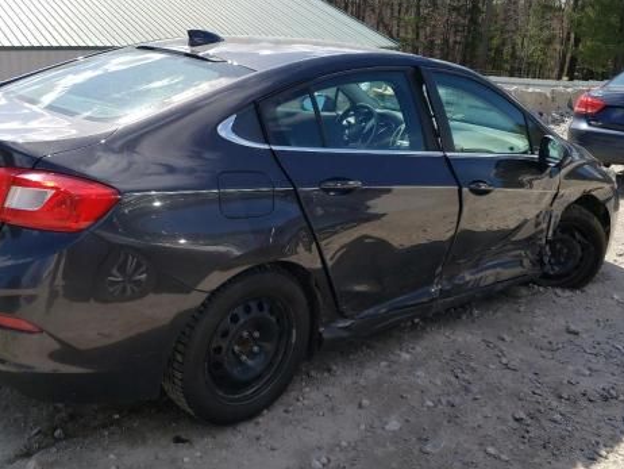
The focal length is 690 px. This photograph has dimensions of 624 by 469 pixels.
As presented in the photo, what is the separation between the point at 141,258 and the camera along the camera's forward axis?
2430 mm

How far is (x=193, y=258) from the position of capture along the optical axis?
254 centimetres

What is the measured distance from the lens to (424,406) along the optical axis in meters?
3.37

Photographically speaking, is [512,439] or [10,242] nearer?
[10,242]

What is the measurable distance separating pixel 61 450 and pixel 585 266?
369 centimetres

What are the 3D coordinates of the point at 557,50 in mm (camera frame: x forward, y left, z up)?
(45903, -16136, 12138)

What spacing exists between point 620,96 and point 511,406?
5.59 metres

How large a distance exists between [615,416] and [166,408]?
2.16m

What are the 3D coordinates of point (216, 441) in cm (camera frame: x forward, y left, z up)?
(294, 41, -88)

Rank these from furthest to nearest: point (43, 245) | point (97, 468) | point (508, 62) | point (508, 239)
point (508, 62) > point (508, 239) > point (97, 468) > point (43, 245)

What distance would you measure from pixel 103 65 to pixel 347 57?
49.0 inches

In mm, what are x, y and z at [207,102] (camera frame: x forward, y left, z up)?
(2734, 423, 535)

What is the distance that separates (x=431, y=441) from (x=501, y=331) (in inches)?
50.6

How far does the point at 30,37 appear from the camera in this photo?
21.5 m

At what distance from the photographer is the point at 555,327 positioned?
435 centimetres

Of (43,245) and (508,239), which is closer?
(43,245)

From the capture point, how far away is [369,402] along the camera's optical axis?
3.34m

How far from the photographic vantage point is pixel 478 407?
341 centimetres

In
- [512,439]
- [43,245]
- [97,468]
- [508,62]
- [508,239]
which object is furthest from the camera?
[508,62]

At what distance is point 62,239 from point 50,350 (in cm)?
41

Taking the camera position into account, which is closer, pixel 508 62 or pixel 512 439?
pixel 512 439

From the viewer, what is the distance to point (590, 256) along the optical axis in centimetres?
490

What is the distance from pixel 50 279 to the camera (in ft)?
7.51
